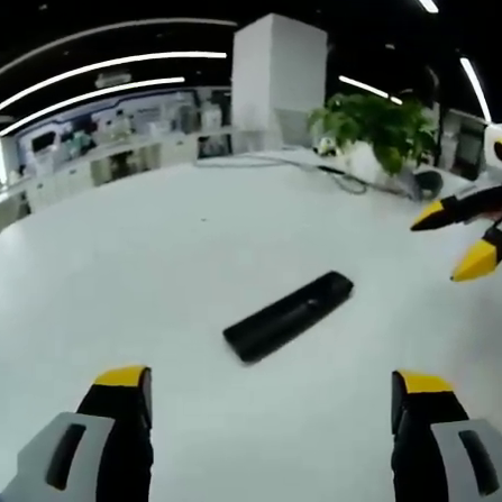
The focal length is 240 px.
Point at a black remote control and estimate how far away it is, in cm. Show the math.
Pixel: (288, 316)
Opposite edges: (282, 298), (301, 333)
Size in pixels = sqrt((301 - 282)^2 + (333 - 298)^2) = 40 px
Real size: about 4.0 cm
Depth = focal length * real size / size in pixels = 240 * 4.0 / 40 = 24.0 cm
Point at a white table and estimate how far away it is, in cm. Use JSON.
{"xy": [127, 266], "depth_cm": 29.6}
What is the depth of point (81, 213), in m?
0.471
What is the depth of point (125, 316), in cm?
22.2
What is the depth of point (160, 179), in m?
0.681
